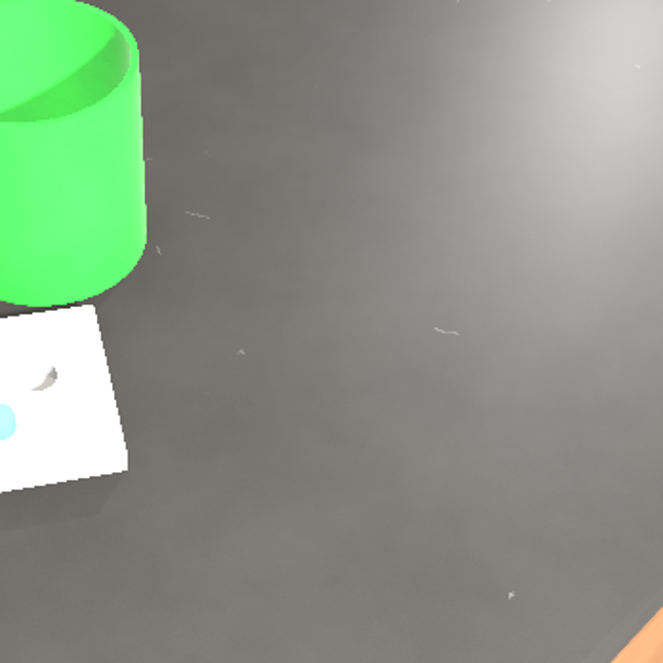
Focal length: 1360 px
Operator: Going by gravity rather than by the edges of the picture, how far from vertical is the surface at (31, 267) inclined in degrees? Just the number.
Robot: 0
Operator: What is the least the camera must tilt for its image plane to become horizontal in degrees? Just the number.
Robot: 44
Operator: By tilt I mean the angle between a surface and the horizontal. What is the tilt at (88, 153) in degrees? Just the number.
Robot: 90
